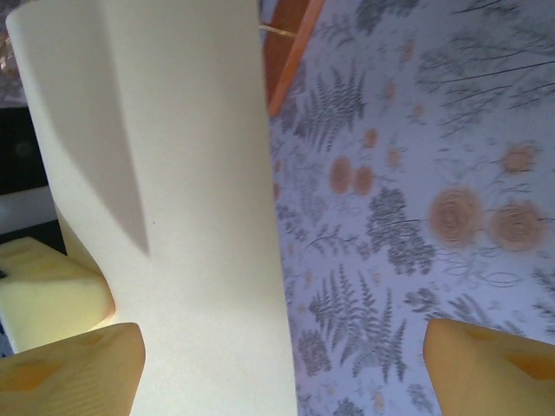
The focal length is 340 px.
The point at (42,184) lies at roughly 0.174 m from the camera.
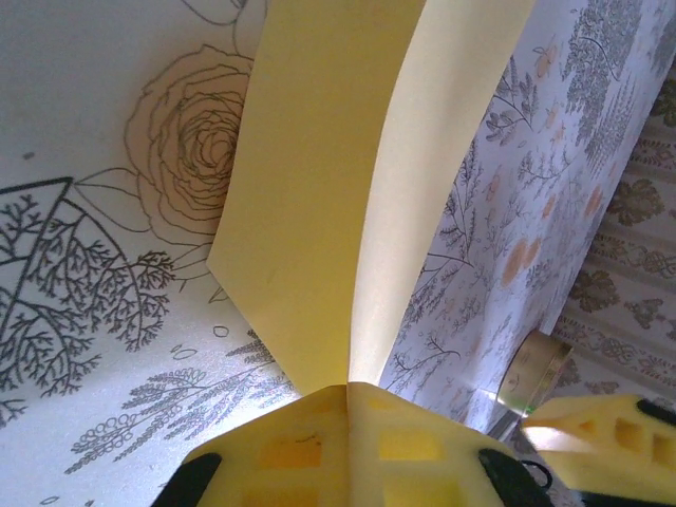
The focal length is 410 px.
The point at (368,385) lies at roughly 0.089 m from the camera.
